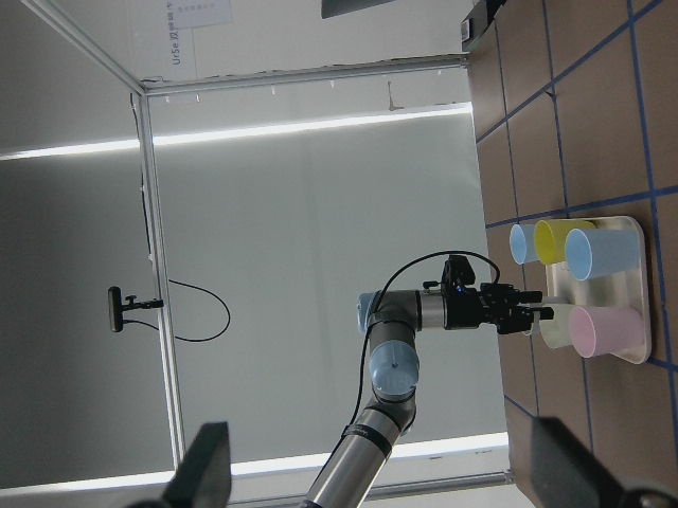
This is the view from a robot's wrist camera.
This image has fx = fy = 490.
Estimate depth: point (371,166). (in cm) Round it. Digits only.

254

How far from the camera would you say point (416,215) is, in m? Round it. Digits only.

2.54

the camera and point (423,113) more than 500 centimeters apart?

Nope

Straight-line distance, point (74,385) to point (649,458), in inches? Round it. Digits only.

102

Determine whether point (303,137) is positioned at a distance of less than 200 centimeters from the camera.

Nope

